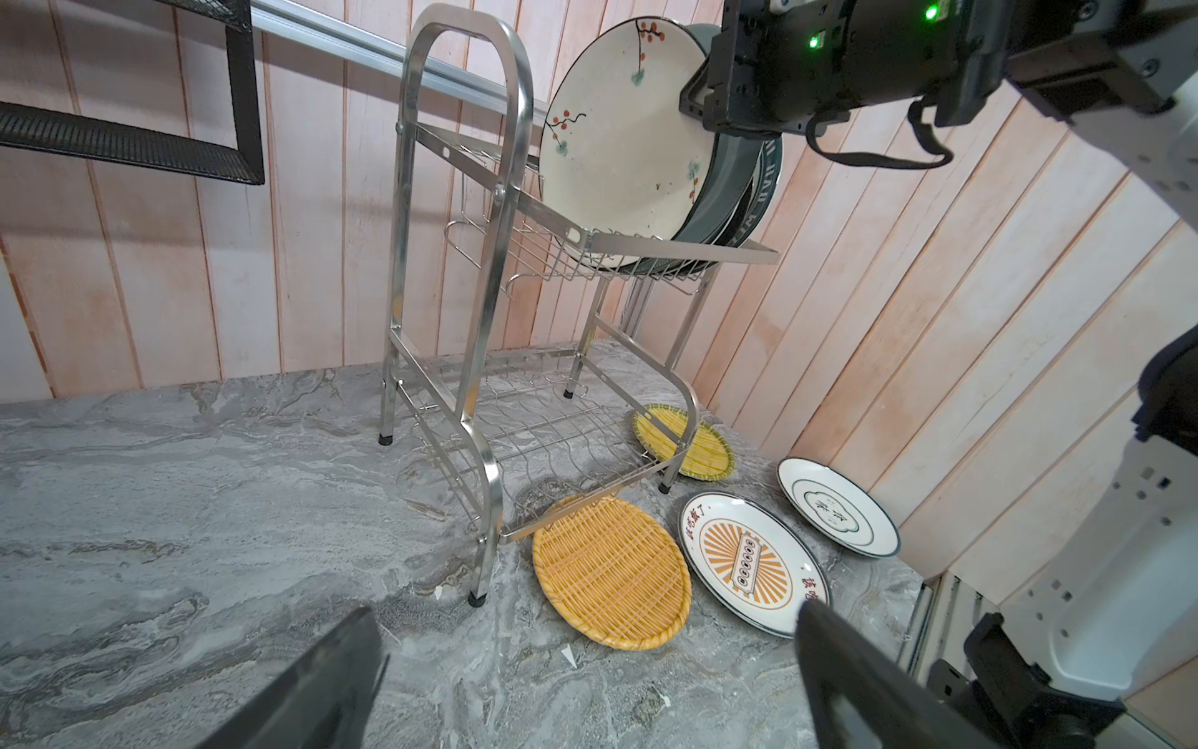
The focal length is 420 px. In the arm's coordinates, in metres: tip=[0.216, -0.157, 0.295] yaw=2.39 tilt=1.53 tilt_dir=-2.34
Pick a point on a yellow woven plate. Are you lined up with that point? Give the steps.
Yellow woven plate: at (613, 575)
Where the gripper would land, going straight down: below the picture
Gap right in the picture ~ 0.112 m
Gap up in the picture ~ 0.247 m
Picture right, in the arm's axes = (cos(yaw), sin(yaw)) = (cos(2.39), sin(2.39)) = (-0.731, 0.683)
Picture up, in the arm's axes = (-sin(yaw), cos(yaw)) = (-0.683, -0.731)
Move = gap right * picture right + gap up * picture up = 0.112 * (-0.731, 0.683) + 0.247 * (-0.683, -0.731) = (-0.251, -0.104) m
New position = tip + move = (0.216, -0.157) + (-0.251, -0.104) = (-0.035, -0.261) m
Distance to move = sqrt((-0.251)**2 + (-0.104)**2) = 0.272 m
Lined up (within 0.02 m)? 0.272 >= 0.02, so no
